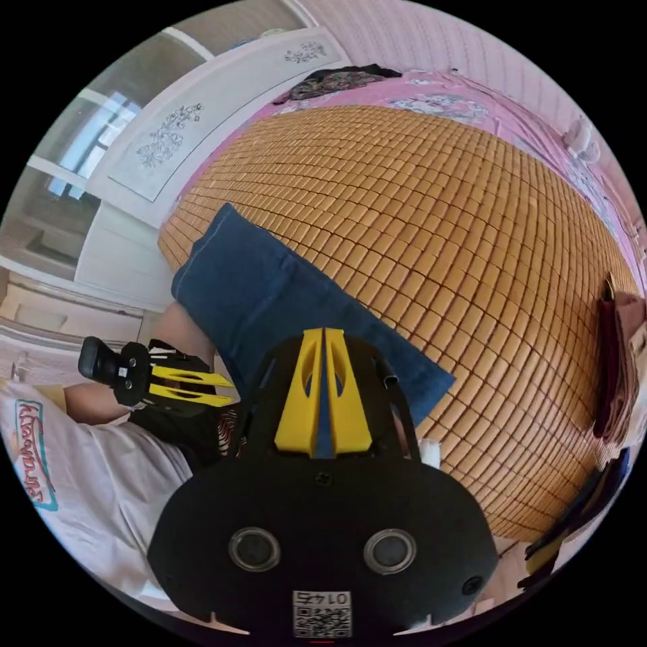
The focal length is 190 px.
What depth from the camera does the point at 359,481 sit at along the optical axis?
0.04m

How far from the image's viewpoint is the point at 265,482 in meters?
0.04

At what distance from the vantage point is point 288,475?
0.04m

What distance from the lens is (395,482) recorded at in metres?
0.04

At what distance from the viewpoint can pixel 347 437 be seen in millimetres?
60

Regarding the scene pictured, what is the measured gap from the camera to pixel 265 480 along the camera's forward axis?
43mm

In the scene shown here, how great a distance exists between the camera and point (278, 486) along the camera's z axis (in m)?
0.04

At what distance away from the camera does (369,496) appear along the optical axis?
39 millimetres

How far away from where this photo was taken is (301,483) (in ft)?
0.14
